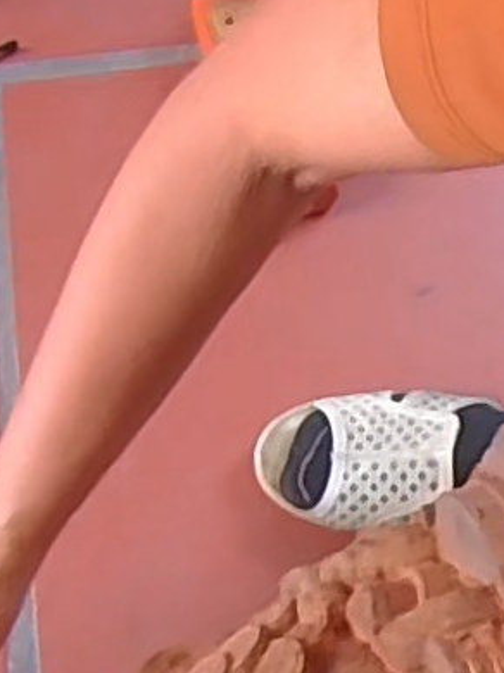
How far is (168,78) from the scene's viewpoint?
75.6 centimetres

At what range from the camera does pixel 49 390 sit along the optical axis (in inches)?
14.93

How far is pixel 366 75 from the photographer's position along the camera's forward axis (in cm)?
26.3

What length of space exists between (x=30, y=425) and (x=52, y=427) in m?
0.012

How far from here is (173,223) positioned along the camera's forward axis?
0.344 metres

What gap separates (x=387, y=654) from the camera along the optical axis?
0.409m

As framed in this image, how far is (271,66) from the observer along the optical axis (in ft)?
0.990

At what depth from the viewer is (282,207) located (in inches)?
13.52

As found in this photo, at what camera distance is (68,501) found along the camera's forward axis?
0.395 meters

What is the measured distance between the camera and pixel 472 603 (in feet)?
1.324

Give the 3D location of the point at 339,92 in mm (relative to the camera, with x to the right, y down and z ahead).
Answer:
(23, -66, 277)

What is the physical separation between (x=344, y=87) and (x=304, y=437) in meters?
0.363

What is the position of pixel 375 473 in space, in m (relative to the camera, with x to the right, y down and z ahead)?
(0.070, 0.078, 0.589)

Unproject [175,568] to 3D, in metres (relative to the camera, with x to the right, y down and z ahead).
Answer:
(-0.045, 0.136, 0.605)
